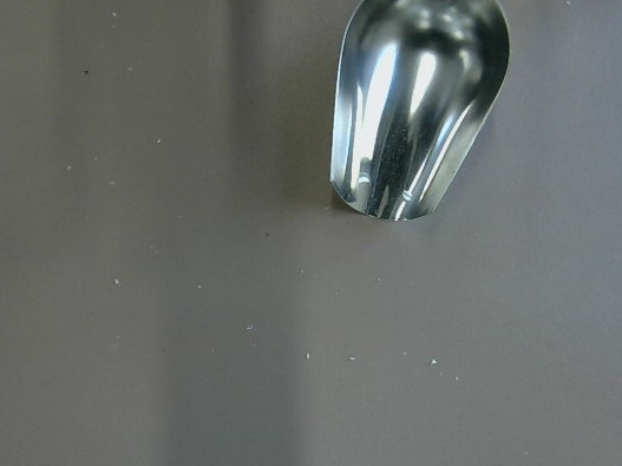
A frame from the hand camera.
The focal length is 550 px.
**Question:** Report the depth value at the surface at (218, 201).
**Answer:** about 0.362 m

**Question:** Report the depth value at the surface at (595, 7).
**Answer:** about 0.348 m

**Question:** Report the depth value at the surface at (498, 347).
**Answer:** about 0.349 m

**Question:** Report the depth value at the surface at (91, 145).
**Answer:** about 0.369 m

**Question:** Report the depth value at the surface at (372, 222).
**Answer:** about 0.356 m

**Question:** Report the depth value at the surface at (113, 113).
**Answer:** about 0.368 m

